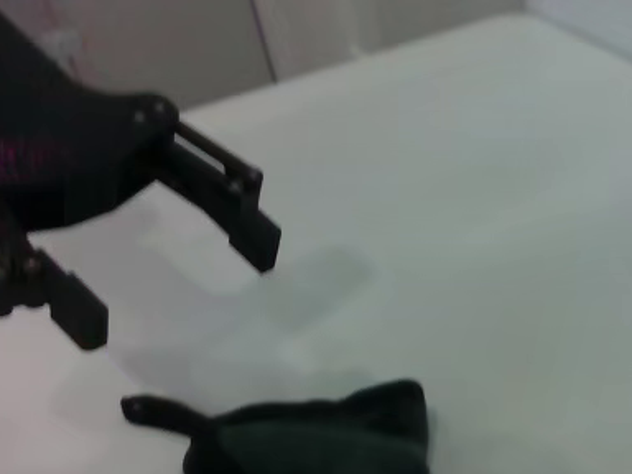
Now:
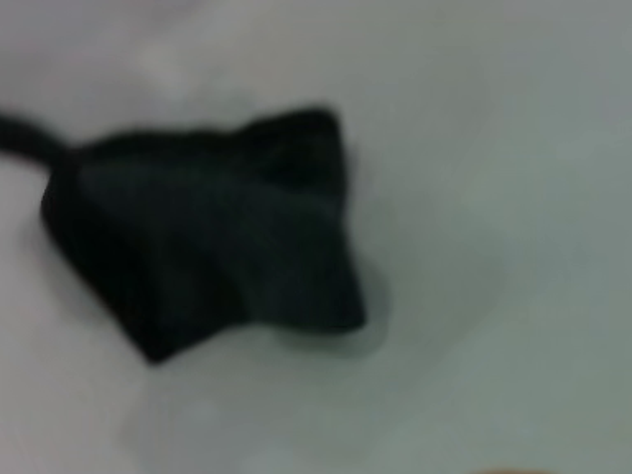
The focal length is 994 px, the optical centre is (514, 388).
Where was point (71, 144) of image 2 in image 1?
[210, 415]
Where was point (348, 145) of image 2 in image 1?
[431, 407]
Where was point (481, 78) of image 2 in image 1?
[538, 353]
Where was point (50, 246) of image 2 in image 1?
out of view
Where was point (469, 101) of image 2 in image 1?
[529, 370]
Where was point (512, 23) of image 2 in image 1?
[563, 313]
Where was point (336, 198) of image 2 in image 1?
[422, 445]
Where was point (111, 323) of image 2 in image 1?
out of view
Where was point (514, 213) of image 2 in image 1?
[568, 452]
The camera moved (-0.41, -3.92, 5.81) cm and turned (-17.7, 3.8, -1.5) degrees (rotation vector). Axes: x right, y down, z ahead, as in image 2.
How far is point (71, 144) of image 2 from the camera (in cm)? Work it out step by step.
Match in image 1: (210, 415)
Lens distortion: small
Corrected for the turn = (210, 415) rotated by (17.7, -3.8, 1.5) degrees = (125, 87)
Shift in y = 87 - 144 = -57 px
Pixels from centre = 87 - 388 = -301 px
Depth = (focal length * move down - pixels from centre * move ahead) / shift = (994 * (-3.92) - (-301) * 5.81) / (-57) = (-3896.48 - (-1748.81)) / (-57) = -2147.67 / (-57) = 37.7 cm
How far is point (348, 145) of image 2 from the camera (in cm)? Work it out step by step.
Match in image 1: (431, 407)
Lens distortion: small
Corrected for the turn = (431, 407) rotated by (17.7, -3.8, 1.5) degrees = (362, 87)
Shift in y = 87 - 145 = -58 px
Pixels from centre = 87 - 388 = -301 px
Depth = (focal length * move down - pixels from centre * move ahead) / shift = (994 * (-3.92) - (-301) * 5.81) / (-58) = (-3896.48 - (-1748.81)) / (-58) = -2147.67 / (-58) = 37.0 cm
